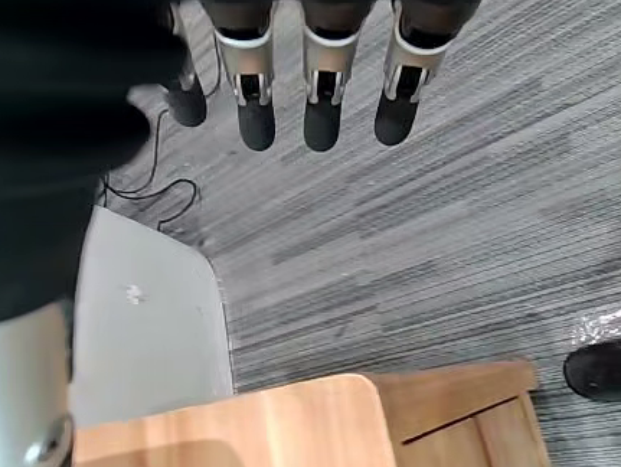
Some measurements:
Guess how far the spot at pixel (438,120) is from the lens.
89.8 centimeters
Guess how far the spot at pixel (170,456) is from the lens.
34.9 centimeters
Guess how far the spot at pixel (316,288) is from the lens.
100.5 centimeters
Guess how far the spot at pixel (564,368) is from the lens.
65.7 centimeters
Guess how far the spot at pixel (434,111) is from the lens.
90.7 centimeters
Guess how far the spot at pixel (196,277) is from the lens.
114.5 centimeters
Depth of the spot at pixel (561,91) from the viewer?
76.5 centimeters
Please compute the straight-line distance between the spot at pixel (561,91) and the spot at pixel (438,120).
21.4 centimeters
